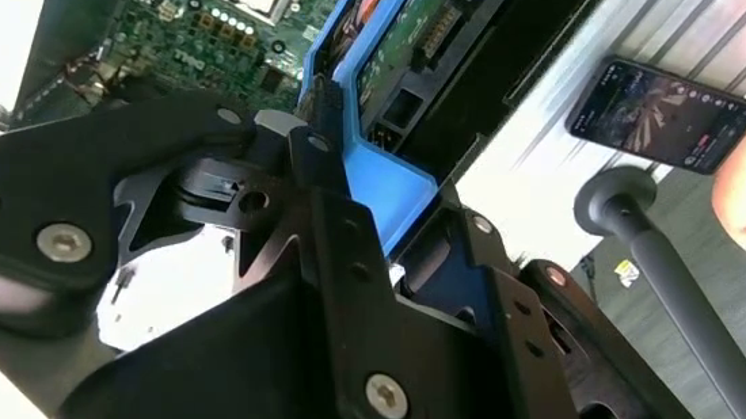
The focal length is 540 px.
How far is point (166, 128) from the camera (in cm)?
9.6
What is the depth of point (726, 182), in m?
0.600
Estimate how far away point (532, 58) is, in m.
0.122
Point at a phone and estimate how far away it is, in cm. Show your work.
Location: (640, 110)
Opposite edges: (651, 158), (676, 77)
Apparent size = √((676 − 651)² + (158 − 77)²) = 85 px
Real size ≈ 8.0 cm
Distance = focal length × real size / apparent size = 540 × 8.0 / 85 = 50.8 cm
